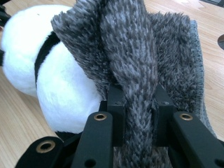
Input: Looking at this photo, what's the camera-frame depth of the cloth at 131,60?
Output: Approximately 8.1 centimeters.
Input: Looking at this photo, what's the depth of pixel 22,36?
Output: Approximately 17.0 centimeters.
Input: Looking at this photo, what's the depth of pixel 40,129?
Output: Approximately 22.9 centimeters.
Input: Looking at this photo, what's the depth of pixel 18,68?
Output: Approximately 17.8 centimeters.
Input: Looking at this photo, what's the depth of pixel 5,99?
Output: Approximately 27.0 centimeters.
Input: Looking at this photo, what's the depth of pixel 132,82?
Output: Approximately 8.2 centimeters.
